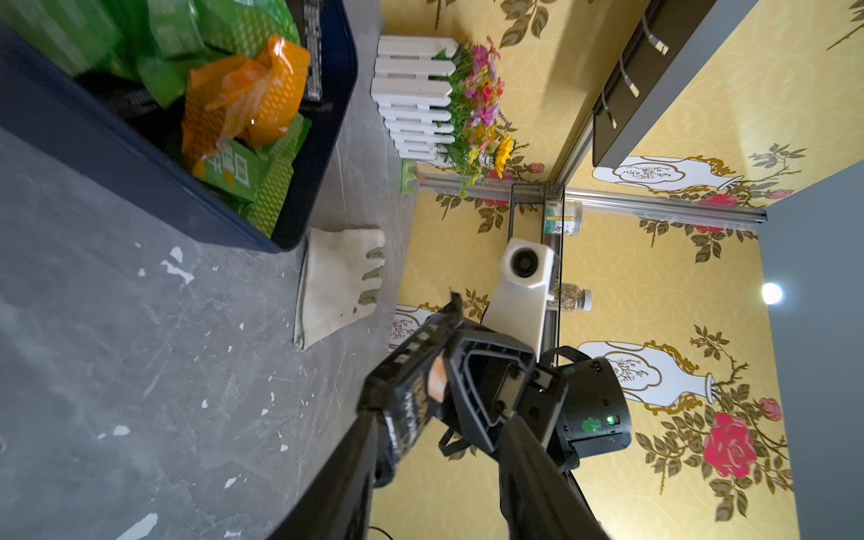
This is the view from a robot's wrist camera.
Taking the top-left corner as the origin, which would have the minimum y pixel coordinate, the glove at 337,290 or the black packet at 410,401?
the glove
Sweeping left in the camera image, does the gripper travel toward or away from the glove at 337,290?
toward
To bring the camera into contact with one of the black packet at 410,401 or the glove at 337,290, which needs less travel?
the black packet
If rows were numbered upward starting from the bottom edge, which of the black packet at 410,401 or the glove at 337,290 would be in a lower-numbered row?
the black packet
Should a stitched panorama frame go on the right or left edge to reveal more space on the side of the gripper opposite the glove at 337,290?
right
